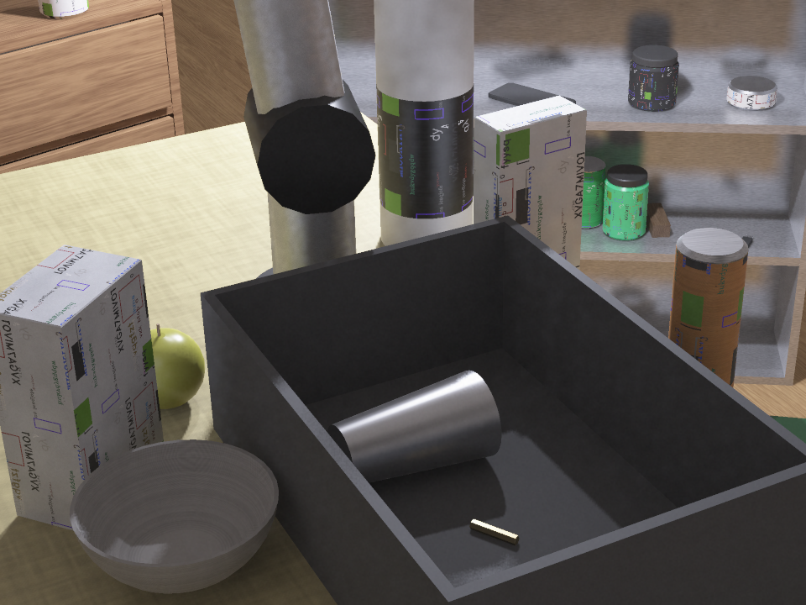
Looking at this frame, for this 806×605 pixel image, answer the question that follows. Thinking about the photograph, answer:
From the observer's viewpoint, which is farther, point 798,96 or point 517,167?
point 798,96

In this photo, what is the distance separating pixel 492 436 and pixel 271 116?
300 millimetres

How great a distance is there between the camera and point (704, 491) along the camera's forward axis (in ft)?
3.273

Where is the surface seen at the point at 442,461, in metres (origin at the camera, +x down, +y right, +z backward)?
(0.113, 0.028, -1.052)

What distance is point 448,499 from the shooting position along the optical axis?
41.23 inches

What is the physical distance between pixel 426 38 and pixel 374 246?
22.0 cm

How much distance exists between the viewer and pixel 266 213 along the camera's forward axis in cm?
145.7

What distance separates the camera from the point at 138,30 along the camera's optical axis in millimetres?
2177

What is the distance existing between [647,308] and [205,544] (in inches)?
79.00

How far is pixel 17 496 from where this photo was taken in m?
1.034

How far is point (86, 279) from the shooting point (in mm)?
993

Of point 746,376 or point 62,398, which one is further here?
point 746,376

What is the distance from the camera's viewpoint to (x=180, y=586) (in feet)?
3.068

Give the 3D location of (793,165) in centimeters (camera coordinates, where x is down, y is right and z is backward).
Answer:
(-25.4, 72.4, -273.0)

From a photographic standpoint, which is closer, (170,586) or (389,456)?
(170,586)

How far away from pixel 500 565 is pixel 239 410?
0.219 m

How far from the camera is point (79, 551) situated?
1010 millimetres
